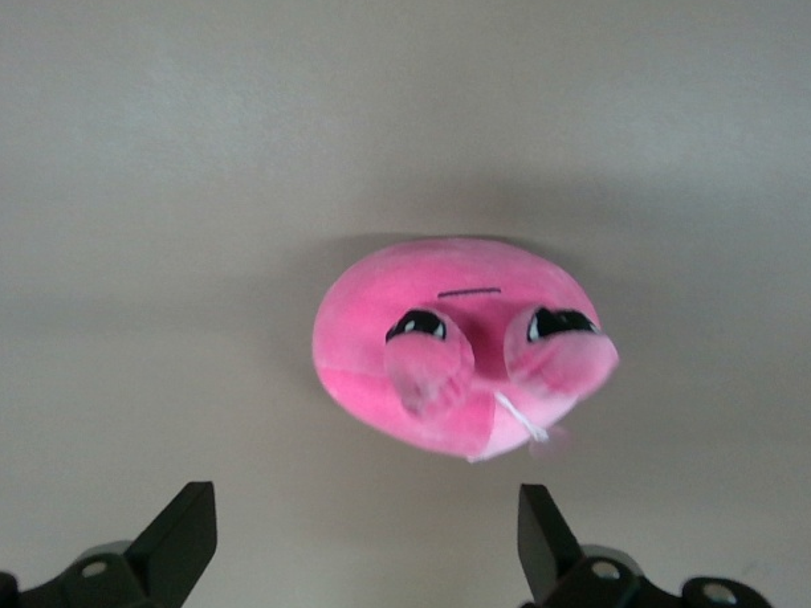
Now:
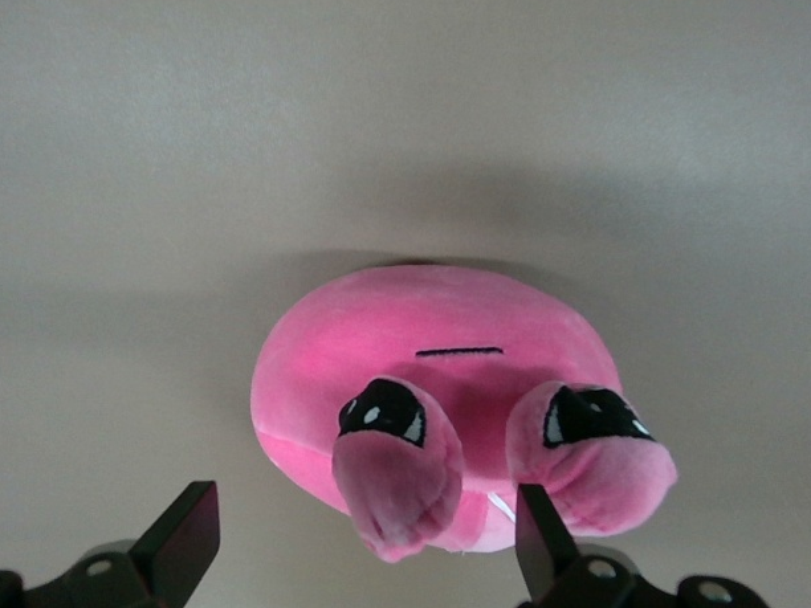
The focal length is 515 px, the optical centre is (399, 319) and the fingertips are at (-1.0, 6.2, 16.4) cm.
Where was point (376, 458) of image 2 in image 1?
[414, 346]
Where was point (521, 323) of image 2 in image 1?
[514, 272]
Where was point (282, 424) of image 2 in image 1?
[340, 358]
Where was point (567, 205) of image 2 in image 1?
[561, 193]
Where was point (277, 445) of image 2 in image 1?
[336, 376]
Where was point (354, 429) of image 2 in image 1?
[398, 333]
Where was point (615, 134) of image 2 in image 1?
[601, 135]
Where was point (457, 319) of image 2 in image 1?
[467, 270]
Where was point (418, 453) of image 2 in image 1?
[442, 343]
